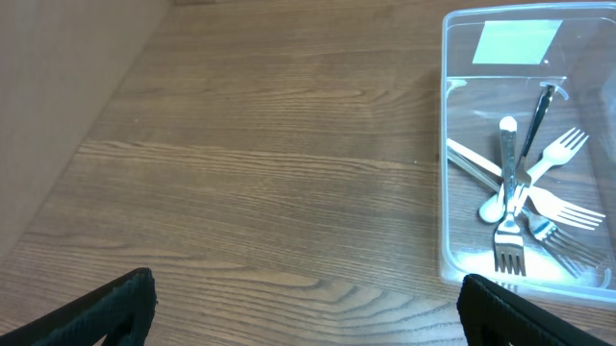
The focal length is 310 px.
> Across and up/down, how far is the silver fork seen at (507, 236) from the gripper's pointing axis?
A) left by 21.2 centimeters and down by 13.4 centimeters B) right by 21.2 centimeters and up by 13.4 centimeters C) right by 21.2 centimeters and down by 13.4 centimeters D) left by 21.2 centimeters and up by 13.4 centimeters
C
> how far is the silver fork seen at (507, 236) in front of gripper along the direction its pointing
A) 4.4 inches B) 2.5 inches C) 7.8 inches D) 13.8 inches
C
